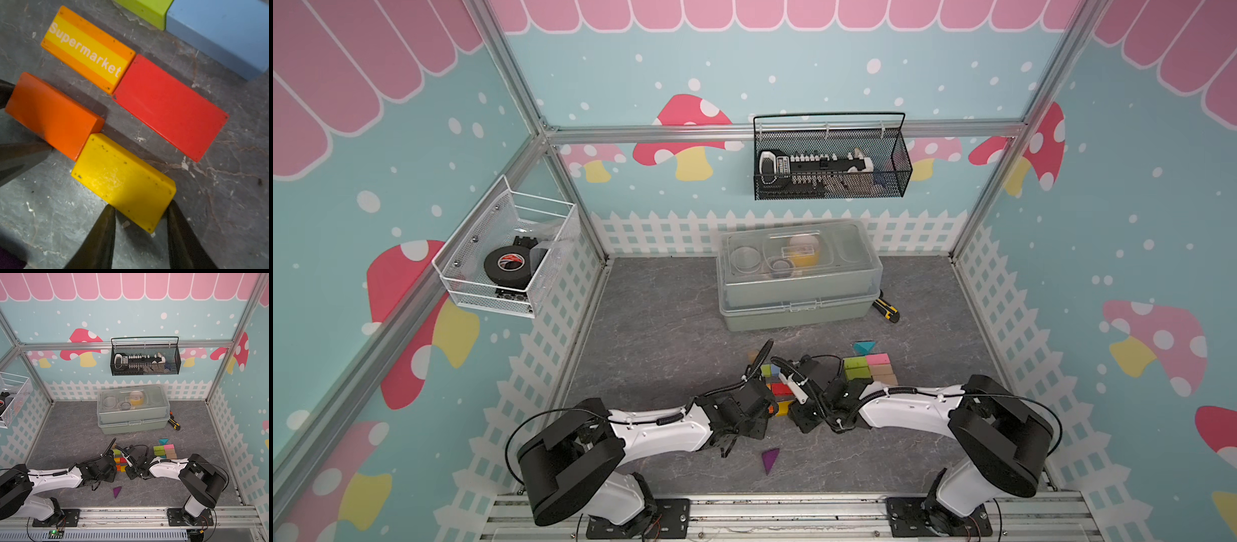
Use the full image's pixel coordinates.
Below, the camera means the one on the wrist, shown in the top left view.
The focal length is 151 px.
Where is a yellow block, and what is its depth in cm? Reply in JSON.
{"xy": [124, 179], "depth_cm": 9.0}
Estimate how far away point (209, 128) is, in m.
0.080
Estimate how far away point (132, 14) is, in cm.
10.1
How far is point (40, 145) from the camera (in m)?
0.098
